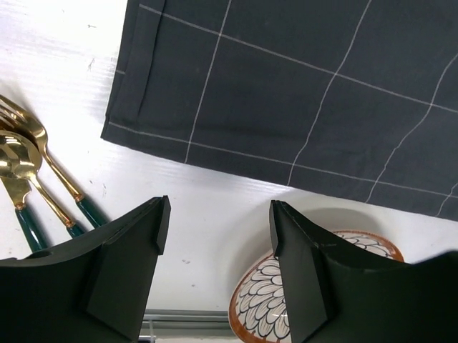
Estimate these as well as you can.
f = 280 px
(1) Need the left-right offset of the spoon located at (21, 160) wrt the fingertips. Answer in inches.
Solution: 6.2 inches to the left, more or less.
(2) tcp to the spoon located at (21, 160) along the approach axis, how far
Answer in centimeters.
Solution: Estimated 6.4 centimeters.
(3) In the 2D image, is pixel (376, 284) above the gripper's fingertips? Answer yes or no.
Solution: No.
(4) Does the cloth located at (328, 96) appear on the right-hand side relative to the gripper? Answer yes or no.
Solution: Yes.
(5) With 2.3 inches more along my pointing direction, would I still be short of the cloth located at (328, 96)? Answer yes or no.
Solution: Yes.
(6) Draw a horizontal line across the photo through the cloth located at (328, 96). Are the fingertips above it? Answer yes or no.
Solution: No.
